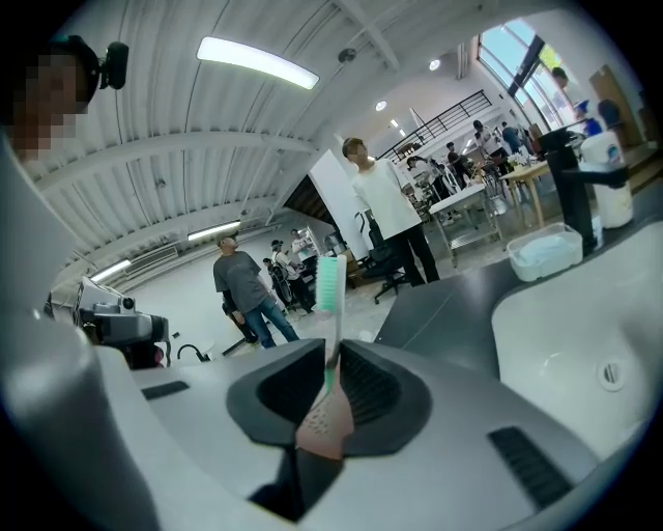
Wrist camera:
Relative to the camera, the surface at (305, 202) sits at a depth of 13.9 ft.
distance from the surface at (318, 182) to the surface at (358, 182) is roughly 6.8 ft
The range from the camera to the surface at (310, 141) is 7.7 ft.
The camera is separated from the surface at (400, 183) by 3.7 ft.
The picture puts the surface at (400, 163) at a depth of 18.8 ft.
